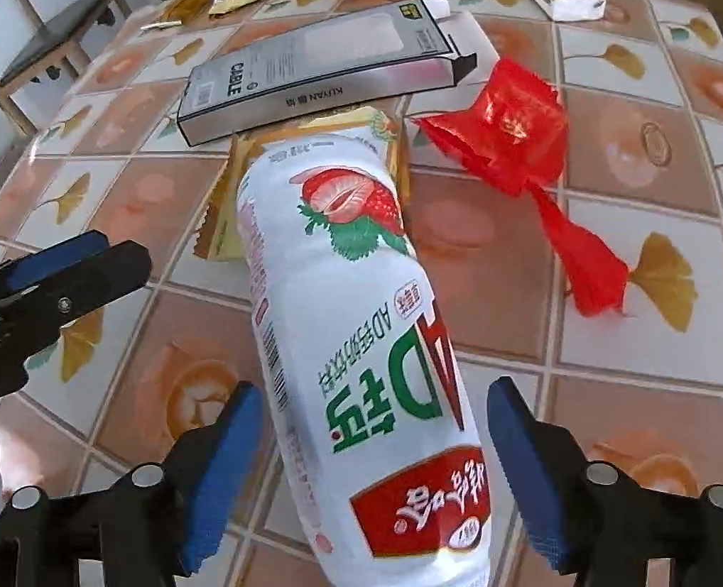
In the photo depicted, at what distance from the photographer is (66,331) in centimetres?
22.2

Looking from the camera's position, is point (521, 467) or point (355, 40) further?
point (355, 40)

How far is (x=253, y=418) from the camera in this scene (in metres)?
0.109

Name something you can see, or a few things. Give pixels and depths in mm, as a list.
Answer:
- white strawberry-drink bottle [357, 355]: 116 mm
- red wrapper [514, 133]: 208 mm

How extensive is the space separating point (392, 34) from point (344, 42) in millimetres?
33

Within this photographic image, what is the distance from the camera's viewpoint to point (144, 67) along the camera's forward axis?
14.66 inches

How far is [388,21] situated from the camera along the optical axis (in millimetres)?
263

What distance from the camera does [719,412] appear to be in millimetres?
134

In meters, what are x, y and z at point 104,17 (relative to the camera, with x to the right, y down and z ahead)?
(-0.820, -0.856, 0.989)

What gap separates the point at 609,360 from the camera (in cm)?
15.8

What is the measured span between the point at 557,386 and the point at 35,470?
27.0 cm

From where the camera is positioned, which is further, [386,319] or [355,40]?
[355,40]

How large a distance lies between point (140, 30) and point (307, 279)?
532 millimetres

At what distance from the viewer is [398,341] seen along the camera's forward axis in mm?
117

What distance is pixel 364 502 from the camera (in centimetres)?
10.2

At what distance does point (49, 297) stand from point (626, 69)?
0.359 m

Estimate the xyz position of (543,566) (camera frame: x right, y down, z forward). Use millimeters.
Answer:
(65, 100, 126)

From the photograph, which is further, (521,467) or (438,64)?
(438,64)
